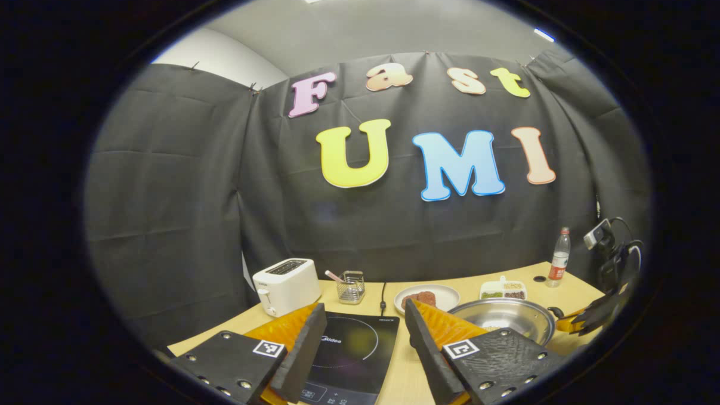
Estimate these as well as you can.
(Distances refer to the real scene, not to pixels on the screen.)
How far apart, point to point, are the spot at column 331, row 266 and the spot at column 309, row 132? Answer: 76.0 cm
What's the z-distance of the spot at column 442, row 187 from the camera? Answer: 72.5 cm
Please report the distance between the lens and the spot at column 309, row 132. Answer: 88.6 cm
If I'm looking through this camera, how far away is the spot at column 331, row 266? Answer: 84.2 cm
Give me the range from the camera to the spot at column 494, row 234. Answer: 64.9 cm
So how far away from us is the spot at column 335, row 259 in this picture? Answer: 83.7 cm
